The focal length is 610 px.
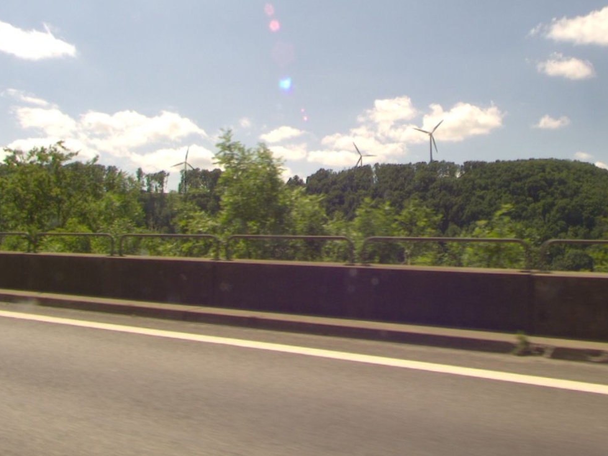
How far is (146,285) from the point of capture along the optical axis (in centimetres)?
1075

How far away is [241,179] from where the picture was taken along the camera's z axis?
16.1 m

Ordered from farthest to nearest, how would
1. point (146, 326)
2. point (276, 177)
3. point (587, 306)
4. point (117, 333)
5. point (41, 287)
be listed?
point (276, 177) > point (41, 287) > point (146, 326) > point (117, 333) > point (587, 306)

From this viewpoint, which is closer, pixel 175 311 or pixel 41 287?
pixel 175 311

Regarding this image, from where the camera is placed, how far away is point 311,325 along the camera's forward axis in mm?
8226

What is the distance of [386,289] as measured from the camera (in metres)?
8.30

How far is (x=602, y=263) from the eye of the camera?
20.7 metres

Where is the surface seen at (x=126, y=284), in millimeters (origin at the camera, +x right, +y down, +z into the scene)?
(-3154, 966, 11031)

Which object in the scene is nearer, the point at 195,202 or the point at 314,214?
the point at 314,214

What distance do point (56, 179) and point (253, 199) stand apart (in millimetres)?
15245

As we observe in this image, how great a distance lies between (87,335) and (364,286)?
3806mm

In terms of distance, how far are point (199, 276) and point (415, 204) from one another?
13.4 meters

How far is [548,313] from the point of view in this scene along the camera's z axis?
283 inches

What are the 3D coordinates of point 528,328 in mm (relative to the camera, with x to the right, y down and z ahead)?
(2721, 1180, 7306)

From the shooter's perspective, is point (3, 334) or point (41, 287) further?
point (41, 287)

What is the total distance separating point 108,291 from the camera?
1127 cm

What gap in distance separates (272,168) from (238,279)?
261 inches

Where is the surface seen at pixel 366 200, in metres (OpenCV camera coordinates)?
(1.45, -0.61, 14.03)

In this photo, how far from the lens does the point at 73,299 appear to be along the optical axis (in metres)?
10.9

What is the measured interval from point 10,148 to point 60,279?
20.8 metres

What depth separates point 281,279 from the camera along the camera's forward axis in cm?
924

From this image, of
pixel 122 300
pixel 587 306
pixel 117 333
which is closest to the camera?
pixel 587 306

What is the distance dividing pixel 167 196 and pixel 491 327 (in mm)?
17981
